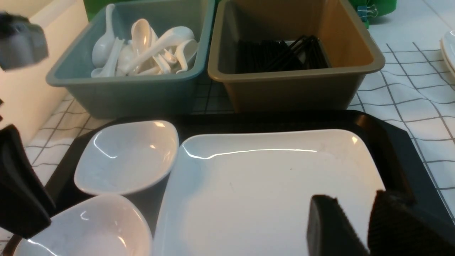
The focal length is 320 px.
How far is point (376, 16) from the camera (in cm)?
71.0
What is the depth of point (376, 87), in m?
0.541
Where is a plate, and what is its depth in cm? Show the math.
Pixel: (247, 178)
Opposite edges: (163, 198), (376, 189)
Apparent size = √((376 − 163)² + (198 − 189)²) = 213 px
Physical size ≈ 24.8 cm
Distance = focal length × physical size ÷ apparent size = 320 × 24.8 ÷ 213 = 37.3 cm
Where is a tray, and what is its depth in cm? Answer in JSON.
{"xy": [403, 173], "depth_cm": 35.7}
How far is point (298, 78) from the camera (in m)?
0.420
